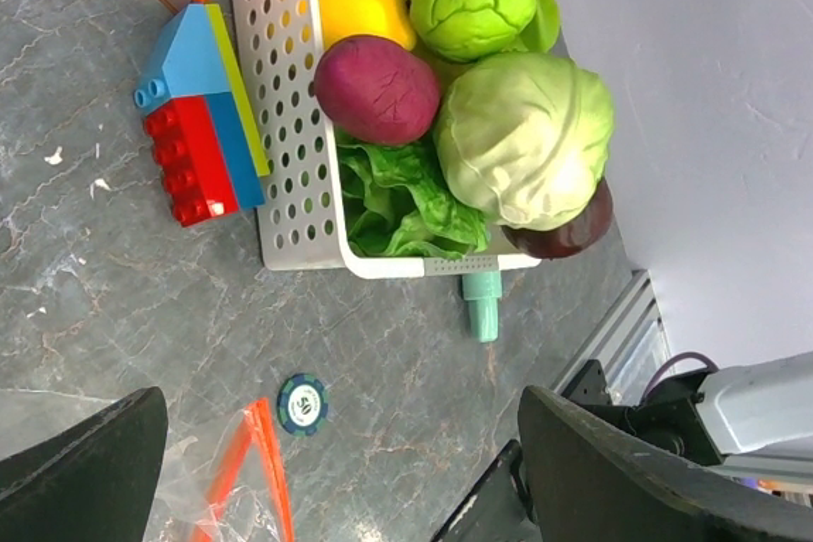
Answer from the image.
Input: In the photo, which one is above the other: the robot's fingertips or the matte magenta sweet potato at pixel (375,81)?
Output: The matte magenta sweet potato at pixel (375,81).
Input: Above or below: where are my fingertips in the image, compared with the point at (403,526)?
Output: Above.
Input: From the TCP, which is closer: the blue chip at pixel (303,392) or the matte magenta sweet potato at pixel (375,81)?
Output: The matte magenta sweet potato.
